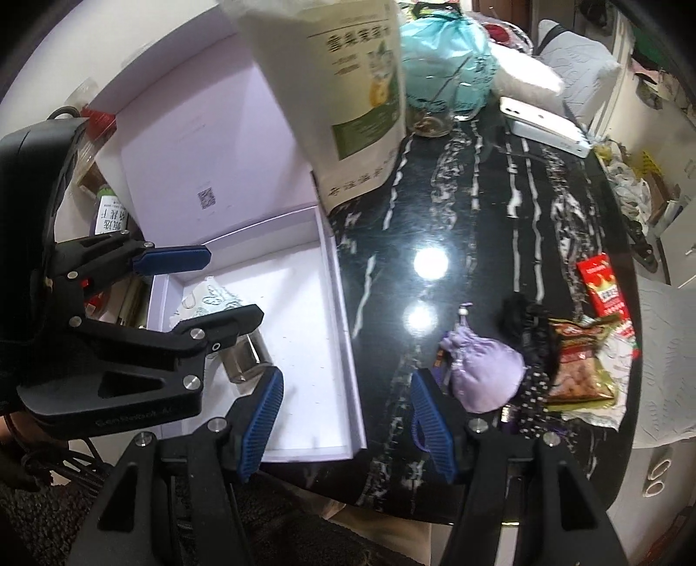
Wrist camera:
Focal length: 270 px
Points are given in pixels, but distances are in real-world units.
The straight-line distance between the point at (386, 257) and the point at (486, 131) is 309 mm.
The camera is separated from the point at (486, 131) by 331 mm.
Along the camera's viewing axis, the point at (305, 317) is 284 mm out.
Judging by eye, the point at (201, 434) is 69 mm from the camera.
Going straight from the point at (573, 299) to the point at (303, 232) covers 318 mm.
